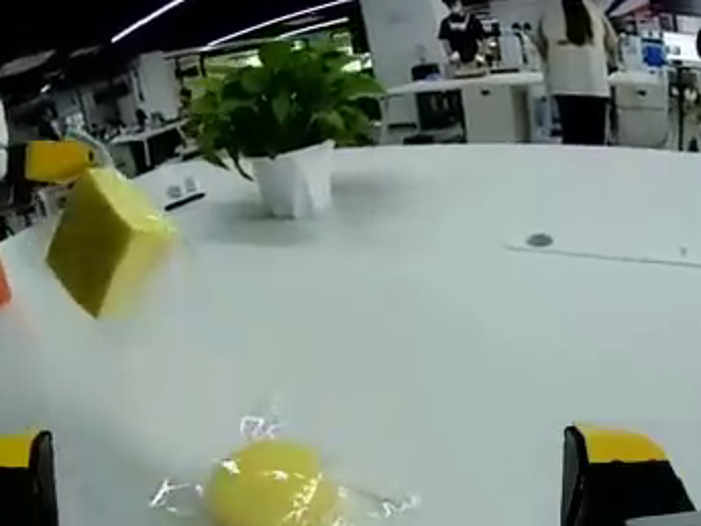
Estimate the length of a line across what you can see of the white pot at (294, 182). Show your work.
Real size ≈ 12.9 cm
Edge pixels: (261, 192), (329, 177)
Size in the image = sqrt((329 - 261)^2 + (192 - 177)^2) = 70 px
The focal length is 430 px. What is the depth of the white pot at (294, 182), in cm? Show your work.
Distance from the camera = focal length * real size / size in the image = 430 * 12.9 / 70 = 79.2 cm
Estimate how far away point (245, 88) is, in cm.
69.0
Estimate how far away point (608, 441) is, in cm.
8.0
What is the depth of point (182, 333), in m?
0.504
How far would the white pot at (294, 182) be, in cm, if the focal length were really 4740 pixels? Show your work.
Distance from the camera = focal length * real size / size in the image = 4740 * 12.9 / 70 = 873.5 cm
